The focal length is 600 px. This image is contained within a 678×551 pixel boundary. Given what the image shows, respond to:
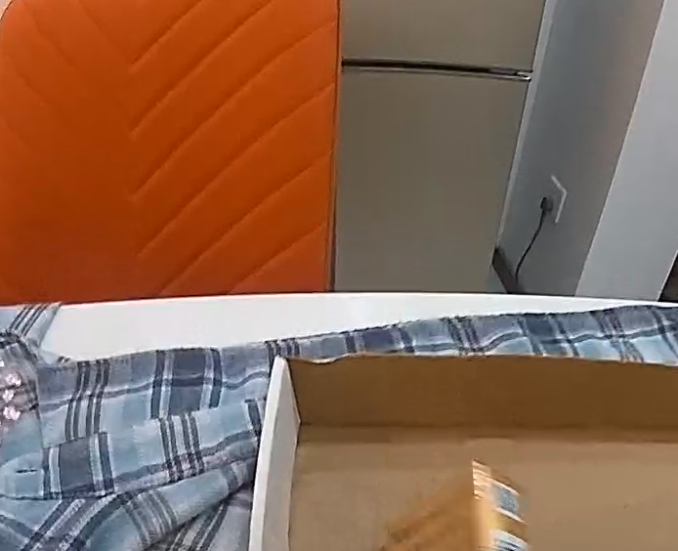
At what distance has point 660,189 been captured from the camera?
43.24 inches

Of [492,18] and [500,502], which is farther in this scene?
[492,18]

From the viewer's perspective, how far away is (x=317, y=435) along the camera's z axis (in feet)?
0.810

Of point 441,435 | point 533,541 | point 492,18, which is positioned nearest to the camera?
point 533,541

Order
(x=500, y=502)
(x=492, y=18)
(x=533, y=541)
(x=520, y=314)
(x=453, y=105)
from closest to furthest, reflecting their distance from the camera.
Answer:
(x=500, y=502)
(x=533, y=541)
(x=520, y=314)
(x=492, y=18)
(x=453, y=105)

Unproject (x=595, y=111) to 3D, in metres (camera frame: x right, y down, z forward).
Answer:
(0.514, -0.365, 1.147)

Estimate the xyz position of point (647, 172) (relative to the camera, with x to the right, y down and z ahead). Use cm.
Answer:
(59.7, -23.3, 107.9)

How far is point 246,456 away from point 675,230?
120.7 cm

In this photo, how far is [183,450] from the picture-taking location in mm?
242

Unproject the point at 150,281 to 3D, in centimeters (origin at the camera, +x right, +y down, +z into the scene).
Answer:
(-17.4, 0.0, 54.1)

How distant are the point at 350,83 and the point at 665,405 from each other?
28.98 inches

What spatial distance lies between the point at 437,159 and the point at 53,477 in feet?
2.739

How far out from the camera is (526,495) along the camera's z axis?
0.738ft

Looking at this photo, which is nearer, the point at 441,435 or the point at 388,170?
the point at 441,435

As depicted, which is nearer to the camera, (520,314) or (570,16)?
(520,314)

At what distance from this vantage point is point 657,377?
24.0 cm

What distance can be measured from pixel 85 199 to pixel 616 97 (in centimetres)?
98.1

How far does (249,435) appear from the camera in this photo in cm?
24.8

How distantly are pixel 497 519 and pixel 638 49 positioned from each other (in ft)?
3.584

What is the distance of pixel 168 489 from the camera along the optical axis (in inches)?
8.85

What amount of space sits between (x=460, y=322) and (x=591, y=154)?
39.34 inches

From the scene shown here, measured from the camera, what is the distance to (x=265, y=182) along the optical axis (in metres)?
0.474

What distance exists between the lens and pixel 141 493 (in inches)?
8.68
